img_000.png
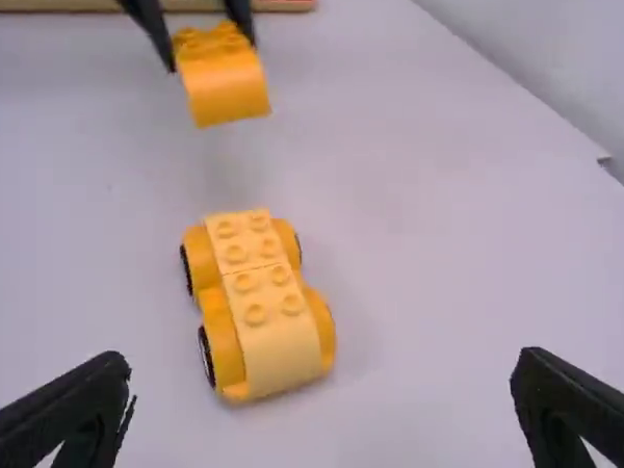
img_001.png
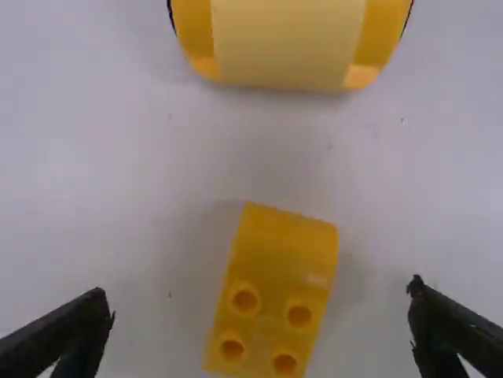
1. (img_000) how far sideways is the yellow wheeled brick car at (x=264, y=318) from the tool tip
left 2.5 centimetres
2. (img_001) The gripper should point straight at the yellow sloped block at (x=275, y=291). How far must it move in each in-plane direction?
right 0.4 centimetres, up 1.2 centimetres
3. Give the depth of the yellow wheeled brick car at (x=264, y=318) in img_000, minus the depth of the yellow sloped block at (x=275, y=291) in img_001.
9.3 centimetres
